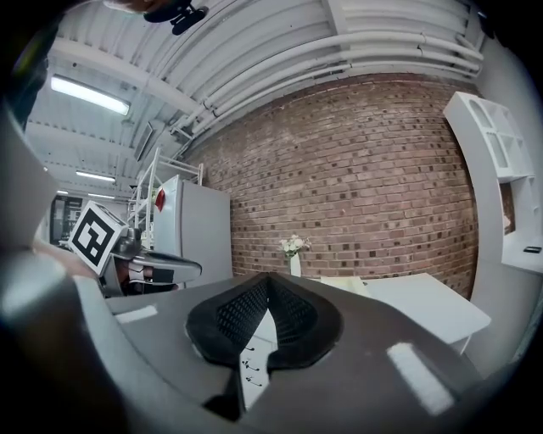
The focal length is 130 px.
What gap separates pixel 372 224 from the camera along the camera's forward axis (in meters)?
0.722

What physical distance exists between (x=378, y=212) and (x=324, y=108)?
99.0 centimetres

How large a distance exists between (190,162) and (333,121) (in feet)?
6.874

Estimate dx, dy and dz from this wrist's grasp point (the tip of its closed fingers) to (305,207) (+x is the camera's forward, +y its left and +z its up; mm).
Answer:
(836, -266, 99)

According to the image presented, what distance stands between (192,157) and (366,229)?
2480mm

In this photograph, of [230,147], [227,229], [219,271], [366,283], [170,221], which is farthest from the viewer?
[230,147]

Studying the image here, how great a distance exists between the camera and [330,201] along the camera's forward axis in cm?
86.2

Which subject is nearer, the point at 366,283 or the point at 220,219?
the point at 366,283

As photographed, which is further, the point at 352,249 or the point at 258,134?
the point at 258,134

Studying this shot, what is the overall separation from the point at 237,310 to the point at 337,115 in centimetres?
131.9

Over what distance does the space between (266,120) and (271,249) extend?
1.292 metres

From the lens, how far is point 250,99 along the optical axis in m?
1.080

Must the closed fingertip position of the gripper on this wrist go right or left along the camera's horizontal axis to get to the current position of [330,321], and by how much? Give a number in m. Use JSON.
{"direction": "right", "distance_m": 0.032}

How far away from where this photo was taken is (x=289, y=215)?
997 millimetres

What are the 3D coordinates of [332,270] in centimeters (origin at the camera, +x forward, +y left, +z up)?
(81.3, -42.9, -40.7)

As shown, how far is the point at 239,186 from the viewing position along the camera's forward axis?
1.264 m

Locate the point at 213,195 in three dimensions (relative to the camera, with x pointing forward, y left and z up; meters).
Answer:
(1.047, 0.500, 0.155)

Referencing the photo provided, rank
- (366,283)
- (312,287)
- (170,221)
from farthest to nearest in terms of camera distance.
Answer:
(170,221) > (366,283) > (312,287)

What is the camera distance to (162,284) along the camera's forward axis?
0.127m

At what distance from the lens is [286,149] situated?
105.4 cm

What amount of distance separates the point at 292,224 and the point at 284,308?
91.8cm

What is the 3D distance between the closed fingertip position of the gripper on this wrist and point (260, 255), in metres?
1.039

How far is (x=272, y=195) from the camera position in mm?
1081

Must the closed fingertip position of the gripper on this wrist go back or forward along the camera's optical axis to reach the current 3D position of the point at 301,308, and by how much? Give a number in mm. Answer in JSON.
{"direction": "back", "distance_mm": 44}

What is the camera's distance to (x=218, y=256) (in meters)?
1.028

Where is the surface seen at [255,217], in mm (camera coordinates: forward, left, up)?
(1141, 139, -37)
